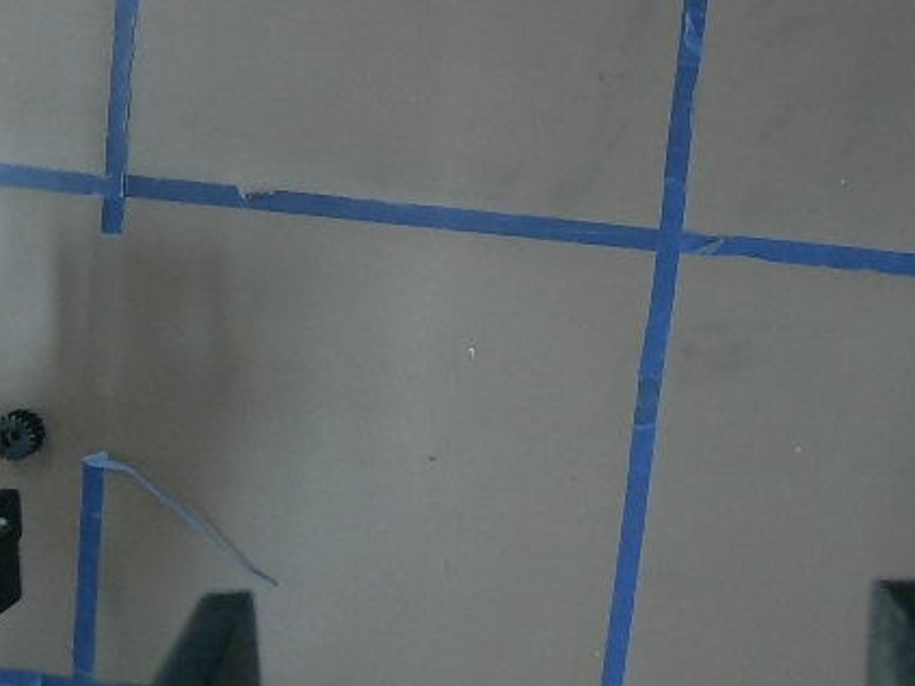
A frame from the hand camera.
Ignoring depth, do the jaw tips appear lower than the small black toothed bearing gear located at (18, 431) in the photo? Yes.
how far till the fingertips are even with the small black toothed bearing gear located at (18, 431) About 11.3 inches, forward only.
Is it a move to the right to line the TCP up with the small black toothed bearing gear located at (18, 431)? no
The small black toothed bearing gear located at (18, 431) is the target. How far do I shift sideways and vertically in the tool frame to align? Go 8.7 inches to the left and 2.3 inches down.
